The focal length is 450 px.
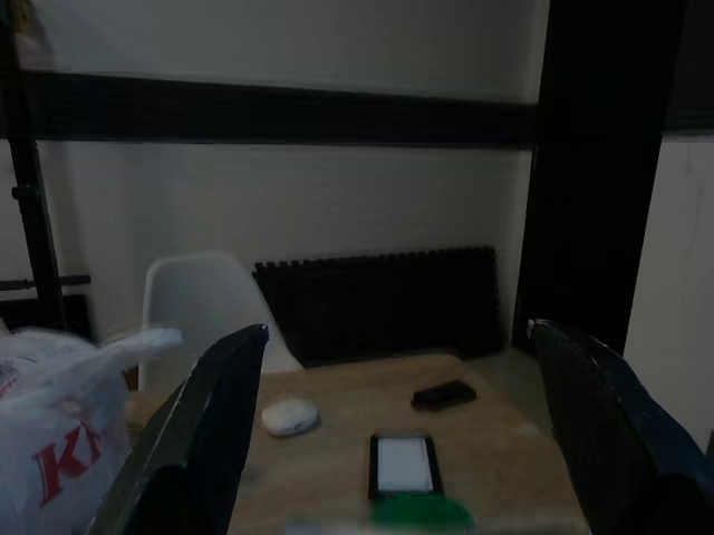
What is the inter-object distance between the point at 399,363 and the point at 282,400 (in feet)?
0.79

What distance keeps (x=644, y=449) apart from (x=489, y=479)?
52.8 cm

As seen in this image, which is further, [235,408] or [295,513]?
[295,513]

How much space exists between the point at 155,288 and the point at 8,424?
0.85 metres

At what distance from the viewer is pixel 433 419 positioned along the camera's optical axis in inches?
25.73

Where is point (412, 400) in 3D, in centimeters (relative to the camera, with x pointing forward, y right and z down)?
(70.2, 8.4, 21.7)

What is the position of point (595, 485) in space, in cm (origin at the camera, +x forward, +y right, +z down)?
(7.8, 4.1, 3.9)

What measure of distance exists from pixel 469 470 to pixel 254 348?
0.53 meters

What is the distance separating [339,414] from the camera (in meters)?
0.67

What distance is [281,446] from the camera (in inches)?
22.94

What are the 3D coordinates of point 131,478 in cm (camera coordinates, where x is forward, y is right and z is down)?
(6.4, -3.2, 3.1)

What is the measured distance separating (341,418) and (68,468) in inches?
14.25

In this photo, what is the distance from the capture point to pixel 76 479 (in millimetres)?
371

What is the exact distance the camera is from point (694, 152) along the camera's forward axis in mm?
850

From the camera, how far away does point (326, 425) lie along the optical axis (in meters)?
0.63

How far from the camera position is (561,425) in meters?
0.09

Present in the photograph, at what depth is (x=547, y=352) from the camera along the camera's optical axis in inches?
3.94

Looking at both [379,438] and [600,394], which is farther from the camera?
[379,438]

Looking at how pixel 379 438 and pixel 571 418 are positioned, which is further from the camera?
pixel 379 438

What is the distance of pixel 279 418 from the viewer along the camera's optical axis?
612 mm

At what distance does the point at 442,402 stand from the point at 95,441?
18.76 inches
